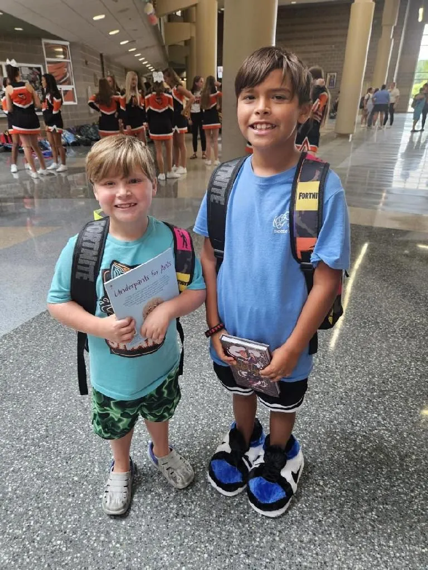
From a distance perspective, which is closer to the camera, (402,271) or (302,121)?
(302,121)

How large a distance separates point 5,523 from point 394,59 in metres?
35.4

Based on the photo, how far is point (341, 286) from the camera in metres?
1.23

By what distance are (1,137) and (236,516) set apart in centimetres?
1204

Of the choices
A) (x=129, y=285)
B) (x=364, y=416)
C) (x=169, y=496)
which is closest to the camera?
(x=129, y=285)

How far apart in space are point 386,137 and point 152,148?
907 cm

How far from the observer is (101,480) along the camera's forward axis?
1574mm

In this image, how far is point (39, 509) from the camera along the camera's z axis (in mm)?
1459

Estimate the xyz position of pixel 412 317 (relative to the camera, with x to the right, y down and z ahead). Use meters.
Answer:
(1.42, 0.23, 2.76)

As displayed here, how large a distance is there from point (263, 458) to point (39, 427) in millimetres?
1067

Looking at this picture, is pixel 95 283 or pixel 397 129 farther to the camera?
pixel 397 129

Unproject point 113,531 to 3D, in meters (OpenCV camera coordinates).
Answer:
(-0.36, 0.88, 1.38)

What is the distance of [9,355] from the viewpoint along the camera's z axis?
7.73 ft

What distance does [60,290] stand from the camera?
3.76 feet

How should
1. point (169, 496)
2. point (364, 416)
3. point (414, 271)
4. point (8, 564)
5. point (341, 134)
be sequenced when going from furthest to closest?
1. point (341, 134)
2. point (414, 271)
3. point (364, 416)
4. point (169, 496)
5. point (8, 564)

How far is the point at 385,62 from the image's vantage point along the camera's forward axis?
2292 centimetres

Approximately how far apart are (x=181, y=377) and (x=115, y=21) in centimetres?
1367

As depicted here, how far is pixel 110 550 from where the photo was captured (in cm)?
132

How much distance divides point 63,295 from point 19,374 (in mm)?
1320

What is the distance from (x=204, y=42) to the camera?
13492mm

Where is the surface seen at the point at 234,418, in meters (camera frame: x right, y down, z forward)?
(0.09, 0.61, 1.75)

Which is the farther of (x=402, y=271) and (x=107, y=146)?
(x=402, y=271)

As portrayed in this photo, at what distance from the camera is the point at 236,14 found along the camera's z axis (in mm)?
5082
